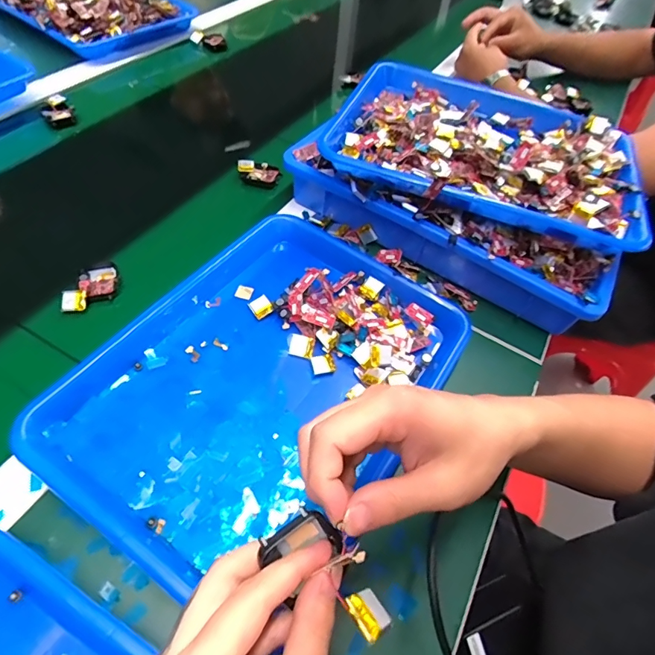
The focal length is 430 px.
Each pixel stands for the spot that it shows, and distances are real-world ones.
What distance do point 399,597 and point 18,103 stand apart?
28.68 inches

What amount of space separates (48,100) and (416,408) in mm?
654

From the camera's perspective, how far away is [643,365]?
35.15 inches

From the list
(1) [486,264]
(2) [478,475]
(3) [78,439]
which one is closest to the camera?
(2) [478,475]

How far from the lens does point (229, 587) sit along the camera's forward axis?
204mm

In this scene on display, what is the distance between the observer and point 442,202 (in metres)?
0.430

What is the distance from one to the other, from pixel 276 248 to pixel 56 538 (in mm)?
323

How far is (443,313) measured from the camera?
43.8cm

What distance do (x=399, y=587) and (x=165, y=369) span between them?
0.253 meters

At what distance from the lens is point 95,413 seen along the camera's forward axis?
351 millimetres

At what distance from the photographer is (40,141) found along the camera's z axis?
1.911 feet

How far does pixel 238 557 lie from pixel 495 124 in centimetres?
54.7

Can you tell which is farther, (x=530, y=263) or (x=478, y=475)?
(x=530, y=263)

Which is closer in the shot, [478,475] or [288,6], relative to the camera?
[478,475]

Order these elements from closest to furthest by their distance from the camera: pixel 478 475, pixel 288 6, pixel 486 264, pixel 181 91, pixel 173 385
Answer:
pixel 478 475
pixel 173 385
pixel 486 264
pixel 288 6
pixel 181 91

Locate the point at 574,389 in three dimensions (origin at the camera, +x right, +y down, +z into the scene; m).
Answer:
(0.716, 0.179, 1.251)

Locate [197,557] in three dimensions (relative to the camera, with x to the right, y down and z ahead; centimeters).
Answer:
(-8.9, 15.6, 30.0)

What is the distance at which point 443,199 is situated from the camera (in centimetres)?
42.5

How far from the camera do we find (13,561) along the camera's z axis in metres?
0.275

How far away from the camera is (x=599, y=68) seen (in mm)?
846

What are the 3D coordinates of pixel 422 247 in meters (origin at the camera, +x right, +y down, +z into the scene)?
(0.108, -0.090, 0.487)

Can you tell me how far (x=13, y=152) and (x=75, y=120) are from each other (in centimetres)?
8.9

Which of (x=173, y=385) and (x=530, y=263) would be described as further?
(x=530, y=263)
